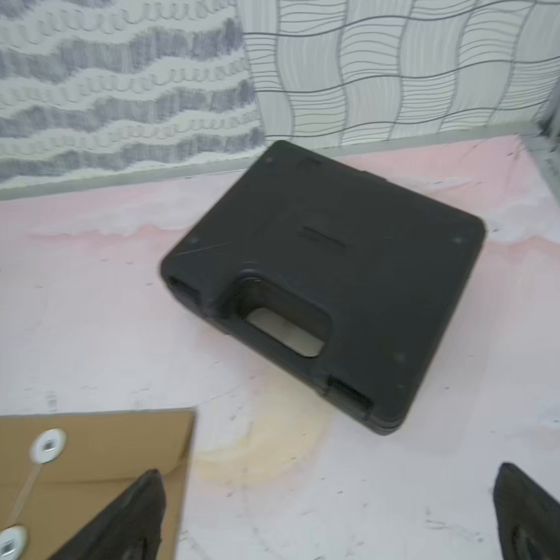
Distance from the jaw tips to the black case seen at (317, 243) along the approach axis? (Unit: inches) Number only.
8.3

